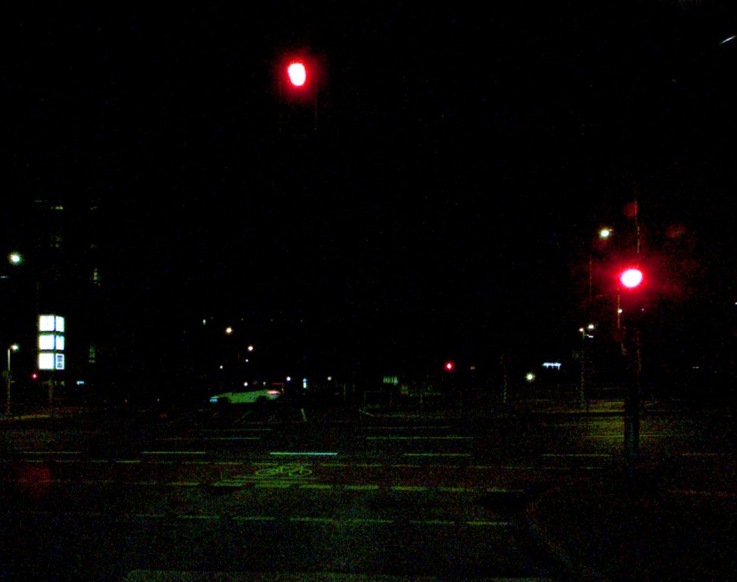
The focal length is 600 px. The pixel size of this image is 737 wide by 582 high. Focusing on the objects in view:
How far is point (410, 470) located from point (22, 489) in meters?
6.34

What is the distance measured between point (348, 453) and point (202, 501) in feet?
19.8

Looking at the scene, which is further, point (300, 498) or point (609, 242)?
point (609, 242)

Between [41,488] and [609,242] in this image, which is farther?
[609,242]

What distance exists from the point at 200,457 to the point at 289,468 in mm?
2671

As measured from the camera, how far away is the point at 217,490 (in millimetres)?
8302

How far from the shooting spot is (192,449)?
13.6 m

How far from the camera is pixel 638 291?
351 inches

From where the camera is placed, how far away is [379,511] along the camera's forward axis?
23.2ft

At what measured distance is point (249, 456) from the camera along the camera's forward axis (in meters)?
12.4

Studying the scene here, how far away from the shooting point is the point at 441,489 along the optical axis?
874 centimetres

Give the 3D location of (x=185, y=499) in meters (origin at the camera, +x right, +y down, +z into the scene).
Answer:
(-2.45, 2.72, 7.50)

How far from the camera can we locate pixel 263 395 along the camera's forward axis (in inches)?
1541

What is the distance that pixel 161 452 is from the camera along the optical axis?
12985mm

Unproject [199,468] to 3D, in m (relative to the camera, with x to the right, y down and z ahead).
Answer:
(-3.13, 3.19, 10.43)

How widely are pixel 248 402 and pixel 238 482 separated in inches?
1222

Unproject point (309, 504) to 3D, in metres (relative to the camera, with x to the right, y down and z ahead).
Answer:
(-0.79, 2.72, 7.45)

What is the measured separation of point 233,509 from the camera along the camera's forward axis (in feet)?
23.3

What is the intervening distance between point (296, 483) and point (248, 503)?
5.11 feet

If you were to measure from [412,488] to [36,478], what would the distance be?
20.1 ft
